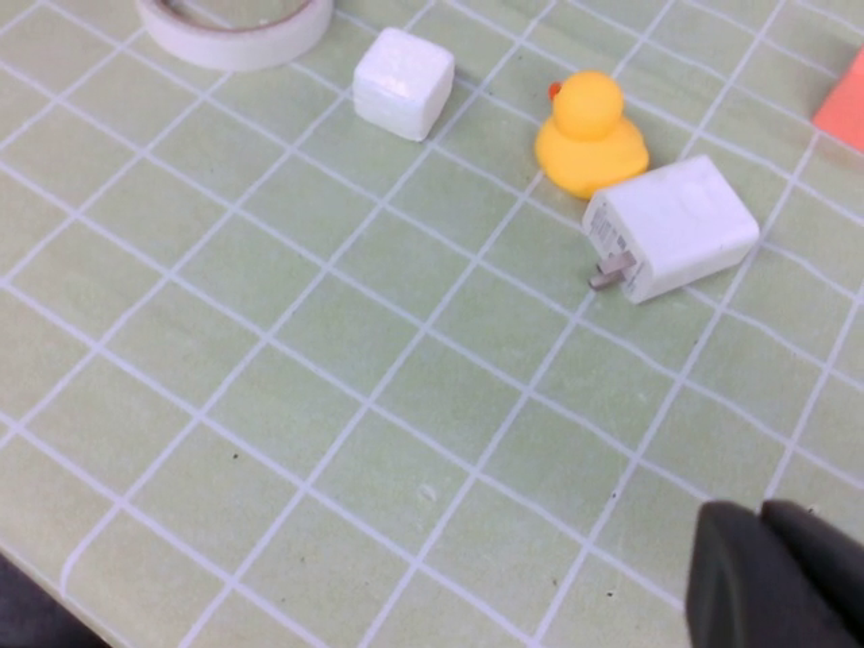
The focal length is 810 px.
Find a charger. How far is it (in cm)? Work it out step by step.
Location: (672, 227)
Endpoints: (598, 255), (738, 200)
Size in pixels = sqrt((738 - 598)^2 + (255 - 200)^2) = 150 px
Real size ≈ 6.2 cm
Depth = focal length * real size / size in pixels = 810 * 6.2 / 150 = 33.5 cm
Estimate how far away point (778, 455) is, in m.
0.331
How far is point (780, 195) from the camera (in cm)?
39.3
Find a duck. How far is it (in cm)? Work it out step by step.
Location: (590, 134)
Endpoints: (537, 157), (623, 116)
Size in pixels = sqrt((623 - 537)^2 + (157 - 116)^2) = 95 px
Real size ≈ 4.1 cm
Depth = focal length * real size / size in pixels = 810 * 4.1 / 95 = 35.0 cm
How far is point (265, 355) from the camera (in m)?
0.329
